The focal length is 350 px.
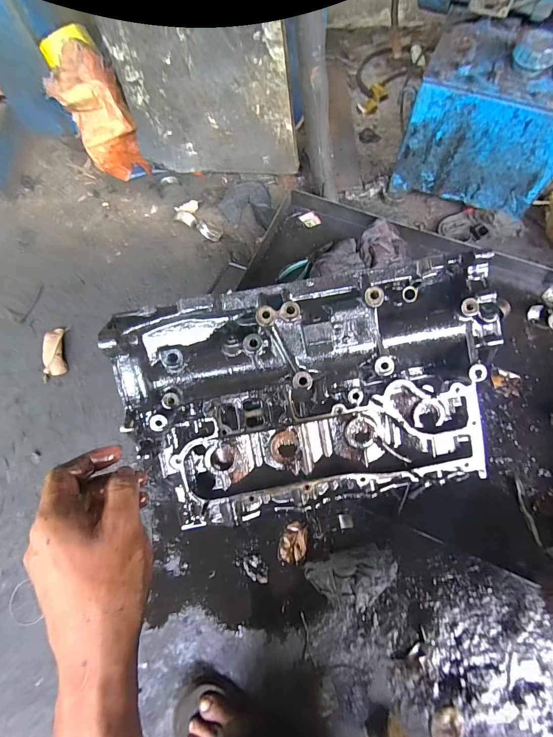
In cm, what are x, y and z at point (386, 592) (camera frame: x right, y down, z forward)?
(20.6, 41.9, 66.2)

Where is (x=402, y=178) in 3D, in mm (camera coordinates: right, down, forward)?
(344, -518, 967)

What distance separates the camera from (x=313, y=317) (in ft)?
1.40

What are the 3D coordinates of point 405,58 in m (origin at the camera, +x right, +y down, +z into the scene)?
(0.437, -1.051, 1.204)

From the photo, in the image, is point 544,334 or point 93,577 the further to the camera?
point 544,334

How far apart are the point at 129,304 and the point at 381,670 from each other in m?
0.93

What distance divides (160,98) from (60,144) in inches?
16.86

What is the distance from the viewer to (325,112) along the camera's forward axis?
0.79 m

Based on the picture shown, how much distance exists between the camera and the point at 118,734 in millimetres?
177

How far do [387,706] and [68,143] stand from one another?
1628 mm

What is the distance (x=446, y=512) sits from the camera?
69.2cm

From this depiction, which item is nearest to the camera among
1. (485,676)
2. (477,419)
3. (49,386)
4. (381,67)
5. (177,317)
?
(177,317)

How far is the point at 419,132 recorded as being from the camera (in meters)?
0.84

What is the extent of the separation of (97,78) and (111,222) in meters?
0.41

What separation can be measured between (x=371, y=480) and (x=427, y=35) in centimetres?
153.2

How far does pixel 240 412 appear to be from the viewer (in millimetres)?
500

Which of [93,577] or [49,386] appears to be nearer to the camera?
[93,577]

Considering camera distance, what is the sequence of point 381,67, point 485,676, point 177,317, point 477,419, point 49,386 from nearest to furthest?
point 177,317 → point 477,419 → point 485,676 → point 49,386 → point 381,67

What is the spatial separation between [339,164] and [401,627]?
1149 mm

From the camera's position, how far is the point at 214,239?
978 mm

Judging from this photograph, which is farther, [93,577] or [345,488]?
[345,488]

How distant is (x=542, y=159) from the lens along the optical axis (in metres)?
0.78

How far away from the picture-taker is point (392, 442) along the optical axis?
0.55 metres
